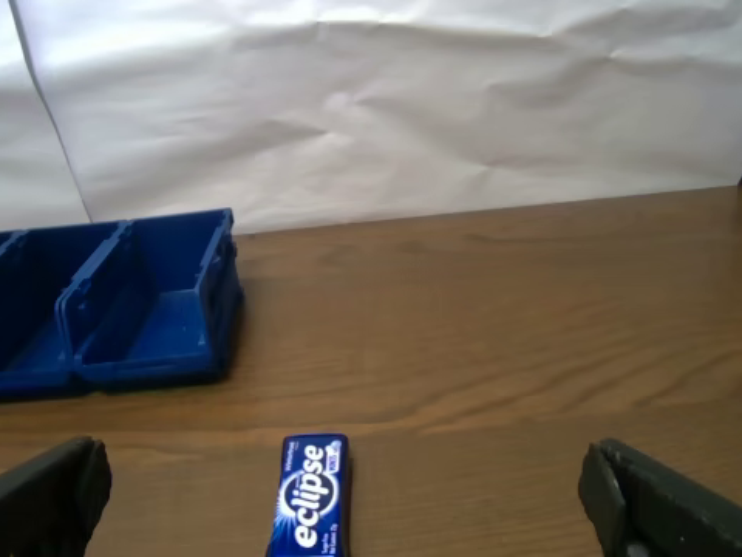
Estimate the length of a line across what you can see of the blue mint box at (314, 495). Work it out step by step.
Physical size ≈ 3.7 cm
Edges: (277, 494), (348, 496)
Size in pixels = sqrt((348 - 277)^2 + (496 - 494)^2) = 71 px
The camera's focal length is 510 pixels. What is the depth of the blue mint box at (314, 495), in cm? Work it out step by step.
Distance from the camera = focal length * physical size / size in pixels = 510 * 3.7 / 71 = 26.6 cm
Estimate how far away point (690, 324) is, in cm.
40.1
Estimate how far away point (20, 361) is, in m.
0.424
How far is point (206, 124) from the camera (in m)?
0.552
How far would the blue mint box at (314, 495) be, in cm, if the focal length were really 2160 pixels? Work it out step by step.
Distance from the camera = focal length * physical size / size in pixels = 2160 * 3.7 / 71 = 112.6 cm
